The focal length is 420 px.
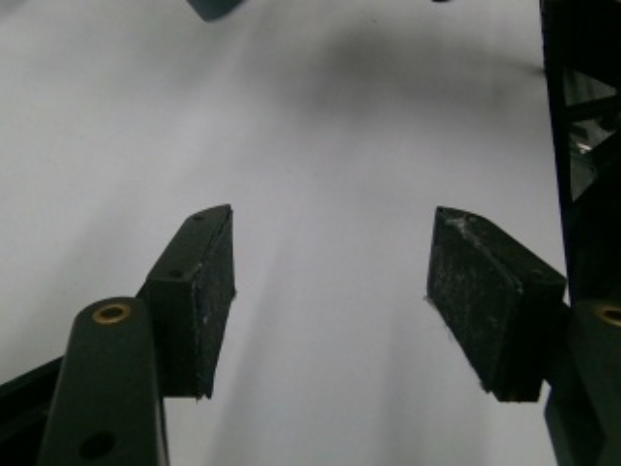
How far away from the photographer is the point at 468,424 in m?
0.18

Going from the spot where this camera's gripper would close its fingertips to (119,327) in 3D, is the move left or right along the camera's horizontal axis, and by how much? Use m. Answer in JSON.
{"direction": "left", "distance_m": 0.036}

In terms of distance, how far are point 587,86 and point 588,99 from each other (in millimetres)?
42

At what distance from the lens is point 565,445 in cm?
7.0

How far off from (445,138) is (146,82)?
170 millimetres

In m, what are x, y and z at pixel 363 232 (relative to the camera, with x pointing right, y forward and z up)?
(0.026, 0.207, 0.000)

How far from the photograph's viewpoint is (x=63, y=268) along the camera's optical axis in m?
0.16

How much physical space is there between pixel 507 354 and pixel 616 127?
1.56 m

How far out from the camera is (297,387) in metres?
0.17

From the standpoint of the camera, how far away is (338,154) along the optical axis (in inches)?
8.86

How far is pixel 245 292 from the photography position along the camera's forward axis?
17.8cm

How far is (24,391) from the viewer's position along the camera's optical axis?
0.06m

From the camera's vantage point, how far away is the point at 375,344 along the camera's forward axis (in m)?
0.18

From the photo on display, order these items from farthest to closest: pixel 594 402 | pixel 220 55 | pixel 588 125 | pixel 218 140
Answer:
pixel 588 125
pixel 220 55
pixel 218 140
pixel 594 402

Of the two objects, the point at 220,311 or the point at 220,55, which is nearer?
the point at 220,311

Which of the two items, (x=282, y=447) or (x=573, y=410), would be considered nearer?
(x=573, y=410)

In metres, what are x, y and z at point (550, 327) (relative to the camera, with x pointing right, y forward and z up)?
(0.042, 0.076, -0.017)

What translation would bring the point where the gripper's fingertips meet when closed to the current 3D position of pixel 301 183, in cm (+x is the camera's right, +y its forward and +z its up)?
(-0.9, 9.8, 2.7)

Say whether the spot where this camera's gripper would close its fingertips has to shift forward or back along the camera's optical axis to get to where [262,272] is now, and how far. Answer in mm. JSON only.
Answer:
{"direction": "forward", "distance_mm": 72}

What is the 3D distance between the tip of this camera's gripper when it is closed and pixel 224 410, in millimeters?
85

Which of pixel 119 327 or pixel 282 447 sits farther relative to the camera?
pixel 282 447

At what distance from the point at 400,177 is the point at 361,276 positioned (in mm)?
65

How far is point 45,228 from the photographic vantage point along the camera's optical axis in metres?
0.17

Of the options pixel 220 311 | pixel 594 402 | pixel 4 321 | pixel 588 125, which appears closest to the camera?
pixel 594 402

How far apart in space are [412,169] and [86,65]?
179mm

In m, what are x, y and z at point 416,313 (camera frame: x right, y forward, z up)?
(0.048, 0.195, -0.037)

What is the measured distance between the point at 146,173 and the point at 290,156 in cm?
7.1
